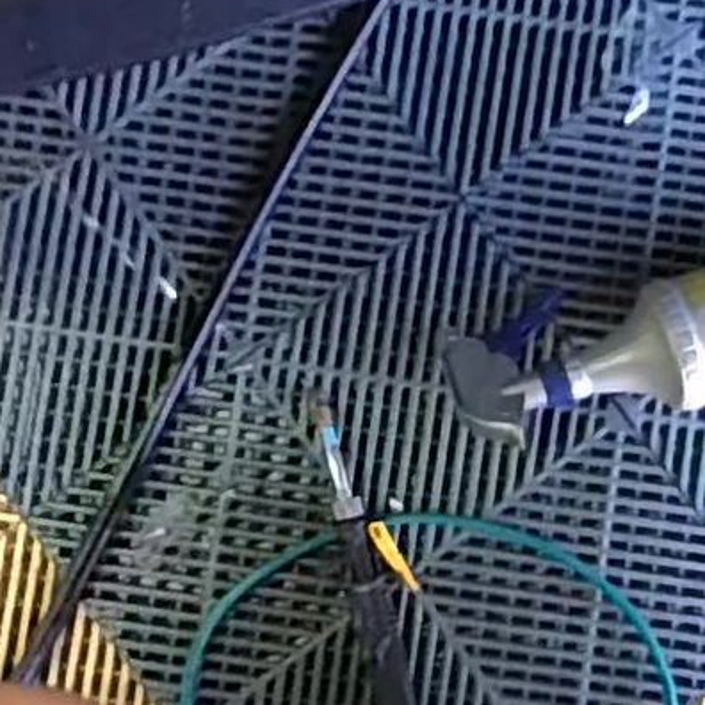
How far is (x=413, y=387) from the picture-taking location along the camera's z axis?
81.2cm

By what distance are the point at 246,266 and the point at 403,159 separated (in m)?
0.139

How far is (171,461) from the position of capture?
0.821 metres

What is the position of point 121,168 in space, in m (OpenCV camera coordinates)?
(-0.166, -0.133, 0.858)

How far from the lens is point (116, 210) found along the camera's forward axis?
2.801 ft

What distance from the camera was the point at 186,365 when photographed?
829 millimetres

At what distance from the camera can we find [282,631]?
799 mm

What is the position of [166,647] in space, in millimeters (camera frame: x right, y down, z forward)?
(-133, 213, 806)

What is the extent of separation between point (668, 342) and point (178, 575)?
38.3cm

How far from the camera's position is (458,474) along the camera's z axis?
2.618ft

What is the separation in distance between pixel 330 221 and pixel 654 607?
0.366 m

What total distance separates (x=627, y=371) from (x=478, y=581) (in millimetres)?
190

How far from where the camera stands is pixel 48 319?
33.35 inches

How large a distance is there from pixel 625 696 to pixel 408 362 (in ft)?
0.944

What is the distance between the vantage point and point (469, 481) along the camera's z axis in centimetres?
79.8

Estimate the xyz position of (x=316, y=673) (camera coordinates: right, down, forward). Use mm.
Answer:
(-26, 231, 793)

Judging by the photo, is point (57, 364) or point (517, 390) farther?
point (57, 364)

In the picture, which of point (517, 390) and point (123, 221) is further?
point (123, 221)

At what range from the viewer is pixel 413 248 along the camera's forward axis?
829 millimetres

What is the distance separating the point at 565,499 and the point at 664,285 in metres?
0.171
